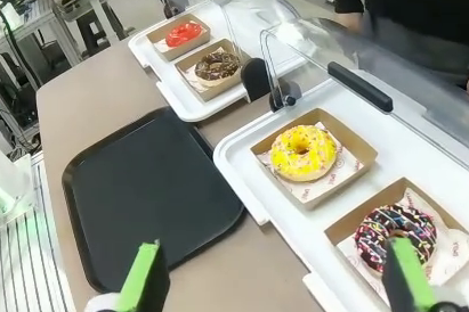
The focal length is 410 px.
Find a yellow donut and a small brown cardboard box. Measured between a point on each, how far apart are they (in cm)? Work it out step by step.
Yellow donut: at (302, 152), depth ≈ 59.9 cm
Small brown cardboard box: at (358, 148), depth ≈ 57.0 cm
Gap in the image plane ≈ 7.7 cm
Depth gap = 59.9 − 57.0 = 2.9 cm
Total distance = √(gap in the image plane² + depth gap²) = √(7.7² + 2.9²) = 8.2 cm
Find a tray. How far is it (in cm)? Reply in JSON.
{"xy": [410, 157], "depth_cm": 55.7}
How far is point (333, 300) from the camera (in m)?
0.414
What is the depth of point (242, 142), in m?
0.645
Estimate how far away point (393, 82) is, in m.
0.408
